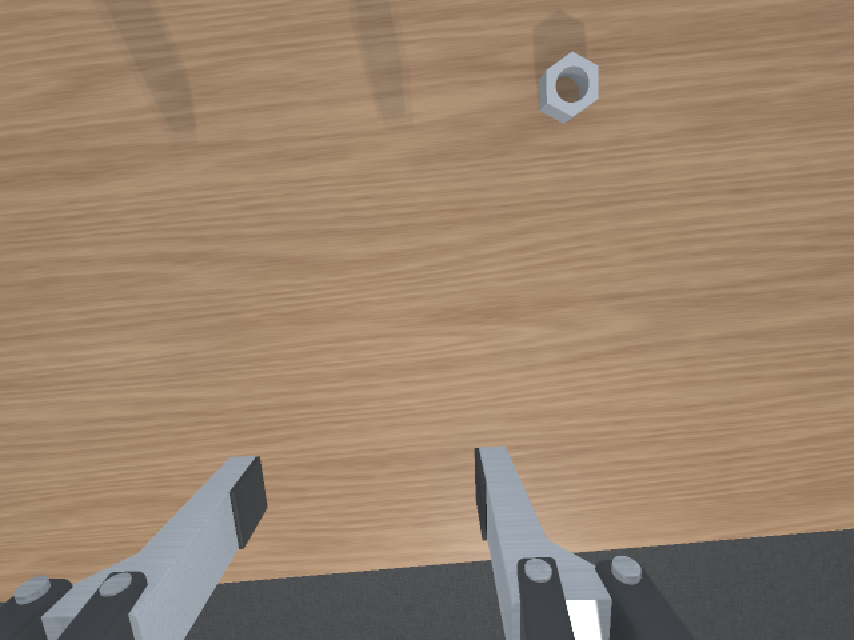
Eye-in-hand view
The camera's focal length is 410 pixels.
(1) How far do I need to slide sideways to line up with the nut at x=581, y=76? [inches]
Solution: 3 in right
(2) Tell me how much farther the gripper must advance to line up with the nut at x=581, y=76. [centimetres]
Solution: about 7 cm
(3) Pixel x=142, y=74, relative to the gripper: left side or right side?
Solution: left
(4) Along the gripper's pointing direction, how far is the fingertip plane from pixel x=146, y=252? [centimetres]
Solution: about 7 cm
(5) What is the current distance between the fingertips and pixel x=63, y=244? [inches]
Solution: about 7 in
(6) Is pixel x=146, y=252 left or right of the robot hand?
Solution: left
